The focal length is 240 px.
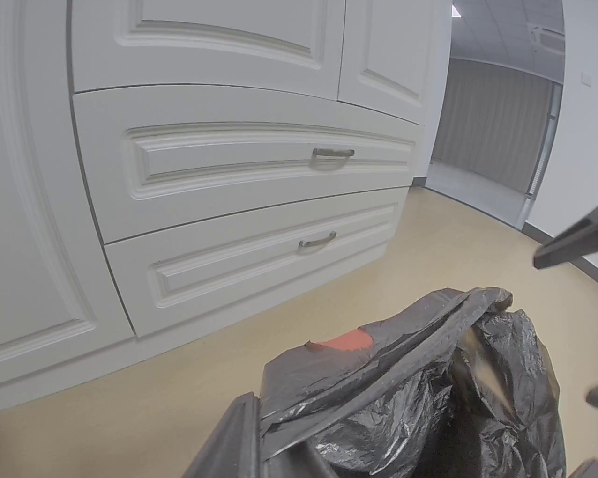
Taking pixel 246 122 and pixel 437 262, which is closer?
pixel 246 122

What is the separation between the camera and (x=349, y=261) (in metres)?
0.707

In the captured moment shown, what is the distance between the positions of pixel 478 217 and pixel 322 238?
1.733 m

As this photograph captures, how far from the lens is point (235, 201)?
0.361 metres

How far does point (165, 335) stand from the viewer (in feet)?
1.227

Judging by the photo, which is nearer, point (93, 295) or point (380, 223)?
point (93, 295)

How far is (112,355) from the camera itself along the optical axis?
0.309 metres

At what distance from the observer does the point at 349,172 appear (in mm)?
518

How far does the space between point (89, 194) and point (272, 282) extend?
372mm

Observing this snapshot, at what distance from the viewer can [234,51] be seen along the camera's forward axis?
267mm

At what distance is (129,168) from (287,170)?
0.793 ft

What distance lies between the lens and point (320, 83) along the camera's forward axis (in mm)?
377

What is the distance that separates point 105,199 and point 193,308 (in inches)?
9.36

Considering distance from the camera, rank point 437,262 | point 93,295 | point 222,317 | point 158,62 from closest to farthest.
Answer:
point 158,62, point 93,295, point 222,317, point 437,262

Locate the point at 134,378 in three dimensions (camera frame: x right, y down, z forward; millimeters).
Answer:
(-292, 250, 328)

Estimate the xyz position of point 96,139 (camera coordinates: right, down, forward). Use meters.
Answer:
(-0.212, -0.117, 0.202)

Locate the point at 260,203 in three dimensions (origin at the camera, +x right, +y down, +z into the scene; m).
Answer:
(-0.062, -0.059, 0.396)

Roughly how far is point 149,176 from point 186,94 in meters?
0.108

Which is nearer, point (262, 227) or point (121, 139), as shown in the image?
point (121, 139)

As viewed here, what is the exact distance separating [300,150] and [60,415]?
62.3 centimetres

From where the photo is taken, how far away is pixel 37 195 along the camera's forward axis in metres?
0.173

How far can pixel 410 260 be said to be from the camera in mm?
884

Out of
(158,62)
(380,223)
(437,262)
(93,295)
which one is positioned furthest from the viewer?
(437,262)
